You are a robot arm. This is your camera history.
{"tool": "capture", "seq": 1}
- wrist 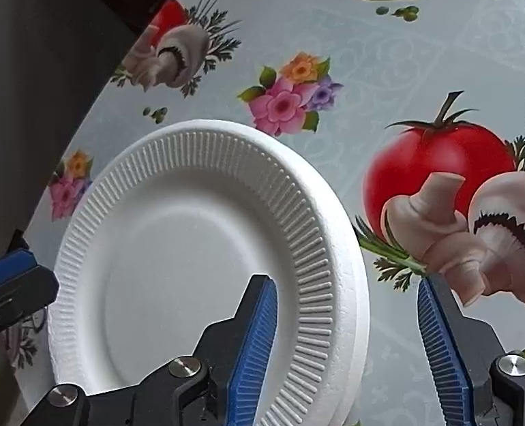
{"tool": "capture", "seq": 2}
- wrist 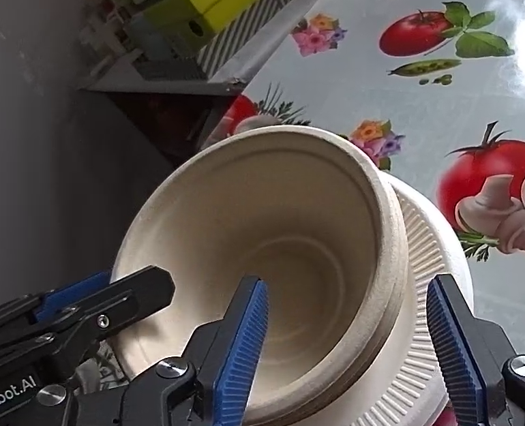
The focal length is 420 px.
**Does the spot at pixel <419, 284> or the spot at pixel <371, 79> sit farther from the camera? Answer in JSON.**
{"answer": "spot at pixel <371, 79>"}

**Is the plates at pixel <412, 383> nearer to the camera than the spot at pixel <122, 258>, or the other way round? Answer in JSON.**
{"answer": "plates at pixel <412, 383>"}

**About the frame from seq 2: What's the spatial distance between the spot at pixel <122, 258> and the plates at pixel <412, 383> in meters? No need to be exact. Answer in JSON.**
{"answer_m": 0.14}

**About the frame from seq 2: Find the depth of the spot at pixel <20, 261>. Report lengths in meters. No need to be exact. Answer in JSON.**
{"answer_m": 0.99}

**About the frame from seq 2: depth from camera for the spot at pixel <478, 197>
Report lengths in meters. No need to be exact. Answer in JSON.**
{"answer_m": 0.20}

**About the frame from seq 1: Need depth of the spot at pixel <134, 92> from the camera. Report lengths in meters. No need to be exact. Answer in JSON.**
{"answer_m": 0.29}

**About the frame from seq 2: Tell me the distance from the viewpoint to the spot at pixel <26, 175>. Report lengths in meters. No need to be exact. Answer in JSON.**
{"answer_m": 0.96}

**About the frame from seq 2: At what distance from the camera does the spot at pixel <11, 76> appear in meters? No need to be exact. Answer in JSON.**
{"answer_m": 0.88}

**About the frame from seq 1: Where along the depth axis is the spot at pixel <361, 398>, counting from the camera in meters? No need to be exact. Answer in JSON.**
{"answer_m": 0.15}

